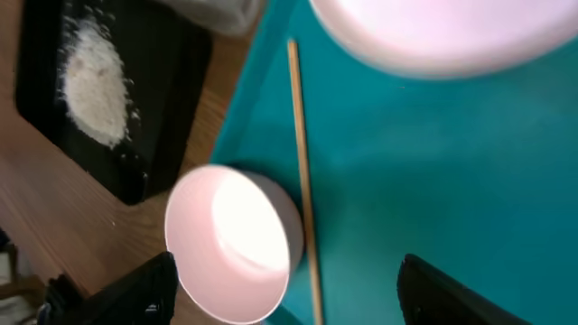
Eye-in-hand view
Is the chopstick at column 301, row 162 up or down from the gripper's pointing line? Go down.
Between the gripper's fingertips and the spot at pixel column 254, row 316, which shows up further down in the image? In the image, the spot at pixel column 254, row 316 appears further down.
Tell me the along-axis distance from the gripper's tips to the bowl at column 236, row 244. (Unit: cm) 14cm along the approach axis.
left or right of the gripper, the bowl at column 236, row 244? Left for the bowl at column 236, row 244.
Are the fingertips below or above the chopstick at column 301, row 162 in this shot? The fingertips appear below the chopstick at column 301, row 162 in the shot.
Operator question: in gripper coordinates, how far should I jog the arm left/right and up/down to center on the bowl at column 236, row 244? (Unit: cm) Move the gripper 5cm to the left and 11cm down.
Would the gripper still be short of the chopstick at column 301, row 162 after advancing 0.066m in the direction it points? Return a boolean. true
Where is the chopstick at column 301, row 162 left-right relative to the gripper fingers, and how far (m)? I'd say 0.01m to the right.
